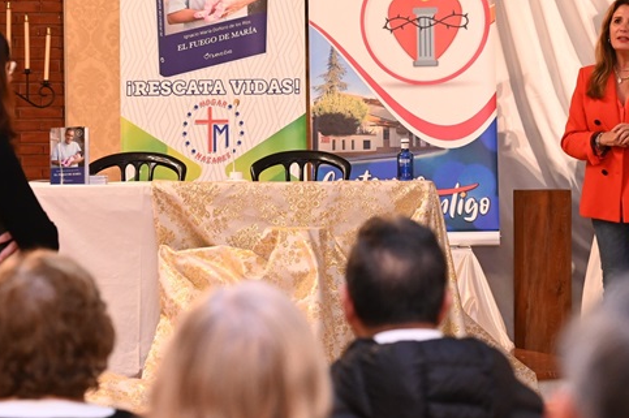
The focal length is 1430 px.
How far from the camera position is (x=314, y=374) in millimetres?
1422

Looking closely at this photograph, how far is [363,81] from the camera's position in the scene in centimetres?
705

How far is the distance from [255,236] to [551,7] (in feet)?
9.11

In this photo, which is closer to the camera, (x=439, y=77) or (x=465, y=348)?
(x=465, y=348)

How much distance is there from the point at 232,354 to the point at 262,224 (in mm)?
3826

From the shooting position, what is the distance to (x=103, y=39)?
292 inches

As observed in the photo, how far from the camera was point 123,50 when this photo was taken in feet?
22.9

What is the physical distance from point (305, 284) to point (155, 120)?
6.91 ft

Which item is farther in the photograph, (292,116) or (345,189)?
(292,116)

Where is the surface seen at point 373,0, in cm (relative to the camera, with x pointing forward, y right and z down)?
(707, 29, -103)

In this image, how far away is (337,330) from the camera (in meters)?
5.17

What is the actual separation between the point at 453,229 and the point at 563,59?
111 cm

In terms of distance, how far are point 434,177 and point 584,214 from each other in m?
1.46

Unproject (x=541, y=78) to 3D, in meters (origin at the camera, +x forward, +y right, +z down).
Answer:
(7.30, 1.16, -0.67)

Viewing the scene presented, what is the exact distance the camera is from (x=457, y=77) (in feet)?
22.9

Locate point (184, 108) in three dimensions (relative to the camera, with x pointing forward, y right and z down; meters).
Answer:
(6.99, -0.63, -0.49)

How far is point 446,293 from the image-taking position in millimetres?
2253

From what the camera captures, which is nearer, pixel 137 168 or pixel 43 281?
pixel 43 281

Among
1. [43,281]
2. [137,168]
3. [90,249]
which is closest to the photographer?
[43,281]

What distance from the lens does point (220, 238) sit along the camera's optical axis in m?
5.21

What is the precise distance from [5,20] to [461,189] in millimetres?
3447

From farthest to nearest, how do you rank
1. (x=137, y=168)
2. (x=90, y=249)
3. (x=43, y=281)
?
1. (x=137, y=168)
2. (x=90, y=249)
3. (x=43, y=281)

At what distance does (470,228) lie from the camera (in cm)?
694
